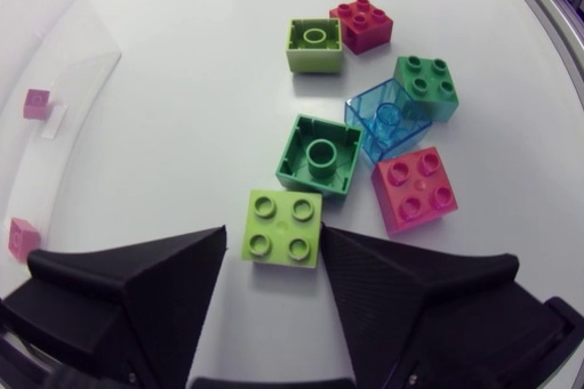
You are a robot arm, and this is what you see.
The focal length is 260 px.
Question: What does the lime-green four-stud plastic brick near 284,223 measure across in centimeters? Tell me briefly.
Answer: About 3.0 cm across.

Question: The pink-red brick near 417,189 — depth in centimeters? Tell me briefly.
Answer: 9.9 cm.

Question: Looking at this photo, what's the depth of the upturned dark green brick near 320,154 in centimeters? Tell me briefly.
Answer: Around 11.9 cm.

